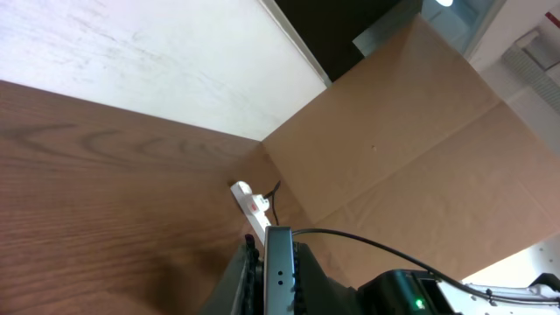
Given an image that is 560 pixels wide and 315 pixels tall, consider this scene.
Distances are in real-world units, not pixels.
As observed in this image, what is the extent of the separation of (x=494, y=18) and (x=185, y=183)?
2.033 m

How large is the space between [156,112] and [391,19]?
873 mm

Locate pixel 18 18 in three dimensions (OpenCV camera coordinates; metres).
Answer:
(-0.340, -0.180, 0.365)

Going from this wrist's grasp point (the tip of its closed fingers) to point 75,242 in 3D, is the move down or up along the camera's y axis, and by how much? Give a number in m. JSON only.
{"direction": "down", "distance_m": 0.076}

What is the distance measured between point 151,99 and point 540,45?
3200 millimetres

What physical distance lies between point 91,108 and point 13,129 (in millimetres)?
155

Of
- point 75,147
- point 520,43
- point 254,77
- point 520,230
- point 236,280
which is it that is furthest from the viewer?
point 520,43

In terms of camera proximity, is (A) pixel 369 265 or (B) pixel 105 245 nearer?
(B) pixel 105 245

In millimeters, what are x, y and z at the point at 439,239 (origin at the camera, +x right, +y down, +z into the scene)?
(514, 266, 921)

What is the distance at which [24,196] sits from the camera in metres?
0.346

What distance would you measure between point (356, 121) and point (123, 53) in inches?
31.01

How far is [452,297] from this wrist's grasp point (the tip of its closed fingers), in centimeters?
29.9

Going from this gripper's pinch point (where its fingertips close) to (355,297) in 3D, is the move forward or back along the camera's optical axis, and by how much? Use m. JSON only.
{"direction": "forward", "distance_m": 0.229}

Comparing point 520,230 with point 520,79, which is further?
point 520,79

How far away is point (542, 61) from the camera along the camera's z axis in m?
2.477

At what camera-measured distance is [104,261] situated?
0.379m

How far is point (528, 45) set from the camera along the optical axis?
2530 millimetres

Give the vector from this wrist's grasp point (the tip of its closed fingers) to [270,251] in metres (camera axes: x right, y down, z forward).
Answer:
(-0.002, -0.006, -0.011)

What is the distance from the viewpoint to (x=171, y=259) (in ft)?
1.548

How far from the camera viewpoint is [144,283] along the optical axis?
15.96 inches

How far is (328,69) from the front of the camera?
108.2 centimetres

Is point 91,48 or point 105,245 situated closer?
point 105,245

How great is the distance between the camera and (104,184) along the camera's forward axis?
17.83 inches

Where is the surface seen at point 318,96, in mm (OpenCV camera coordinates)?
(142, -241, 1122)

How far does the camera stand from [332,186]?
107.7 centimetres

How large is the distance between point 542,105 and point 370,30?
251.2 cm

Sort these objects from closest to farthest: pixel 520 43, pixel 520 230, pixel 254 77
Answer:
pixel 254 77 → pixel 520 230 → pixel 520 43
